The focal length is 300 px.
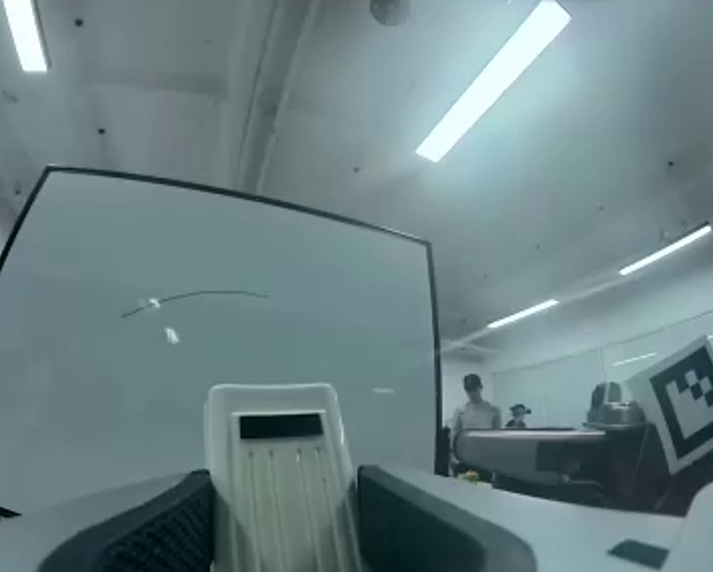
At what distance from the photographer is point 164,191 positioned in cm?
73.2

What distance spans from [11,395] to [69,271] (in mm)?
329

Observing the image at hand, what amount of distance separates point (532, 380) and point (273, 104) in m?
6.13

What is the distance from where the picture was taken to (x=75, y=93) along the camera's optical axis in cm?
169.6

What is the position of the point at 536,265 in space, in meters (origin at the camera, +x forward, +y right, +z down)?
(4.905, 2.930, -0.372)

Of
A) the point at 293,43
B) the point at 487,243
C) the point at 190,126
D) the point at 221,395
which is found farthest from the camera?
the point at 487,243

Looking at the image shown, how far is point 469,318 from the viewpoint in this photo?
252.95 inches

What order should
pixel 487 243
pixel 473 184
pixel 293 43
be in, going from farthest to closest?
pixel 487 243
pixel 473 184
pixel 293 43

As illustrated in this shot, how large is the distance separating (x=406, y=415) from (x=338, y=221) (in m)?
0.59

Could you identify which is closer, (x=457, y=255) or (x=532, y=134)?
(x=532, y=134)

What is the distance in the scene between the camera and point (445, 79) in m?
2.43

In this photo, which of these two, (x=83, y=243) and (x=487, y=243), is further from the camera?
(x=487, y=243)

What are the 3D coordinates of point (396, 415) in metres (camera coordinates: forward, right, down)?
(0.755, 0.114, 0.328)

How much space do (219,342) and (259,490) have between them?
24.39 inches

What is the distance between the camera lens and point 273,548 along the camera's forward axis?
0.232ft

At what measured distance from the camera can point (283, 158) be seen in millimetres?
2931

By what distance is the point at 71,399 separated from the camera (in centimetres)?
43.0

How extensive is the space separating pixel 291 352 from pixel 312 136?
2588 mm

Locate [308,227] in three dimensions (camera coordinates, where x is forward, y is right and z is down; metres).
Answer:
(0.881, -0.136, -0.172)

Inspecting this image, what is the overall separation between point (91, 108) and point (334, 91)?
83.70 inches

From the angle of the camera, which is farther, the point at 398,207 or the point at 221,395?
the point at 398,207

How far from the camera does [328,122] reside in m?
2.65

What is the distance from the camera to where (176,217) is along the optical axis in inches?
28.19
